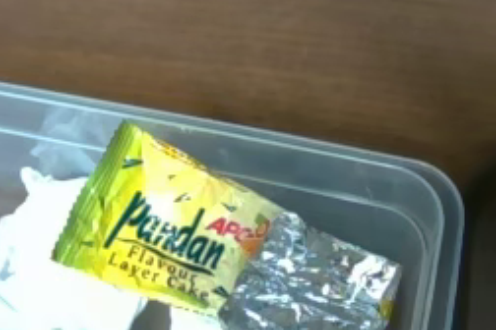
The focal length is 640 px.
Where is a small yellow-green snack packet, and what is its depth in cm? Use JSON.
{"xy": [164, 232], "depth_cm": 24.1}
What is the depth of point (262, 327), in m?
0.233
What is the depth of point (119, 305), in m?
0.251
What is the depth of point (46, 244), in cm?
27.7
